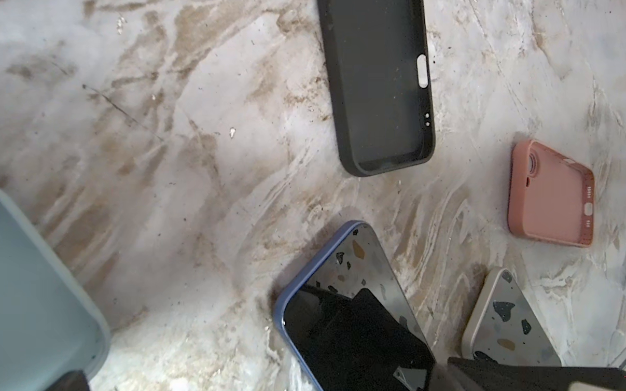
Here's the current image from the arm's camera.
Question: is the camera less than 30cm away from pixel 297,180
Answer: yes

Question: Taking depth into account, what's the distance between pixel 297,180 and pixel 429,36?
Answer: About 14.4cm apart.

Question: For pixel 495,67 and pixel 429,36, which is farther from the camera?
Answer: Pixel 495,67, it's more distant.

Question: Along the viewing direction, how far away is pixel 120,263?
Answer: It's about 12.4cm away.

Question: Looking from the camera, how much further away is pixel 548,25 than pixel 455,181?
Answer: The gap is 9.8cm.

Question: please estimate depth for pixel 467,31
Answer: I'd estimate 27.7cm.

